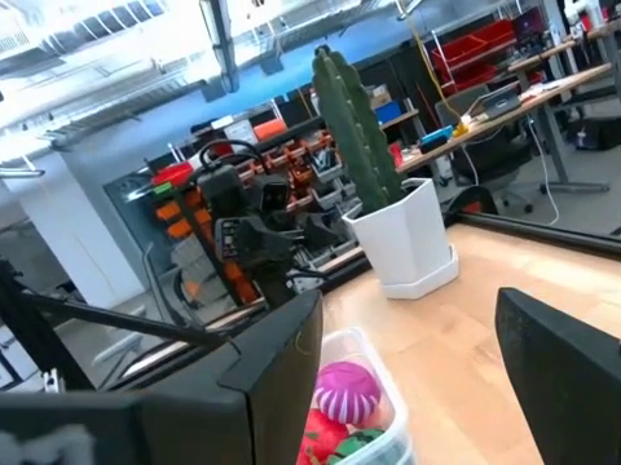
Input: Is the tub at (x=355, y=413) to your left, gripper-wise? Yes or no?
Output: yes
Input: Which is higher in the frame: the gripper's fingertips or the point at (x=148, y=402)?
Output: the gripper's fingertips
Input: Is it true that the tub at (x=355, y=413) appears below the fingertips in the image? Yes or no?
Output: yes
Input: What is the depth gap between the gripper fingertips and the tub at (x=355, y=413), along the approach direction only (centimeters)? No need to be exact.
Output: 16 cm
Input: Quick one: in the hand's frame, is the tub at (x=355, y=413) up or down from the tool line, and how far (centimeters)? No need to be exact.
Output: down by 19 cm
